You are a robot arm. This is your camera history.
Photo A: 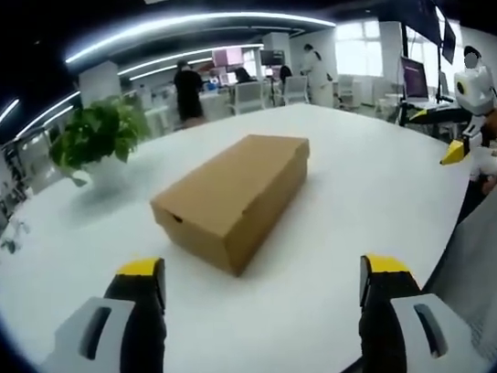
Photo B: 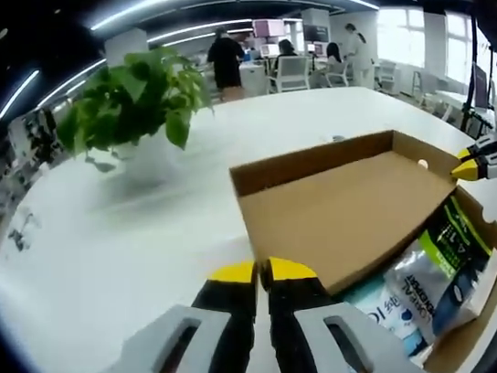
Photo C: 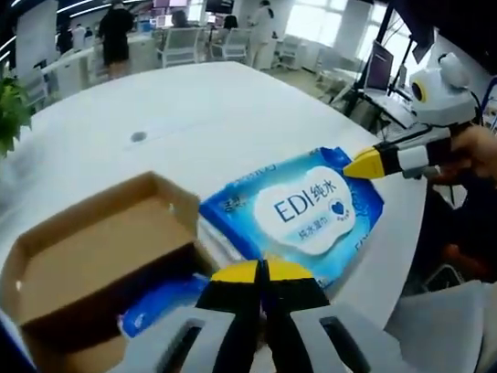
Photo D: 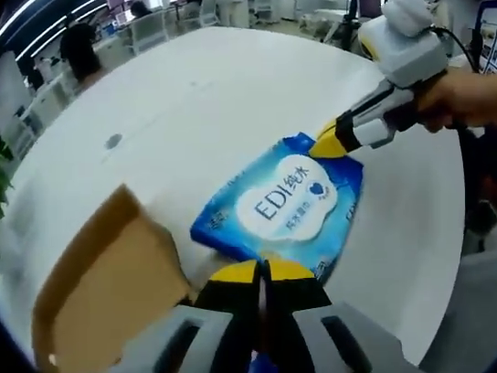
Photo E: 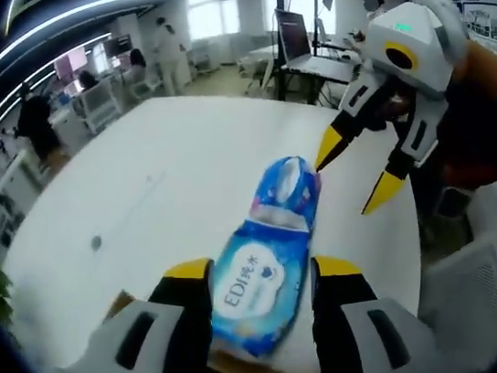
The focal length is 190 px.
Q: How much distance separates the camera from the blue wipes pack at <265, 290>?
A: Estimated at 8.3 inches.
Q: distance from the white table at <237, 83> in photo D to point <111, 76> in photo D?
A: I'd say 23.8 inches.
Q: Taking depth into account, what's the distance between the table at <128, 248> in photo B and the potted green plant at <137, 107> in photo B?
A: roughly 9.6 inches
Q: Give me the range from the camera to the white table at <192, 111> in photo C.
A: The white table at <192, 111> in photo C sits about 19.5 inches away.
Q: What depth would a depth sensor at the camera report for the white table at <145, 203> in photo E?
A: 14.8 inches or so.
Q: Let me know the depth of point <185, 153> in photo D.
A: I'd estimate 10.6 inches.
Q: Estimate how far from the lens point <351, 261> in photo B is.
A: It's 5.1 inches away.
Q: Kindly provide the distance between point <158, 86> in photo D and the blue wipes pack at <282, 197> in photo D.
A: I get 16.8 inches.
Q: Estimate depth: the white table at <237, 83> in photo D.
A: I'd say 14.1 inches.
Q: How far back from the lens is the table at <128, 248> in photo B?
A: It's about 11.0 inches away.
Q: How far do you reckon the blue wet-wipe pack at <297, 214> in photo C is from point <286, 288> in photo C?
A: About 3.4 inches, straight-line.
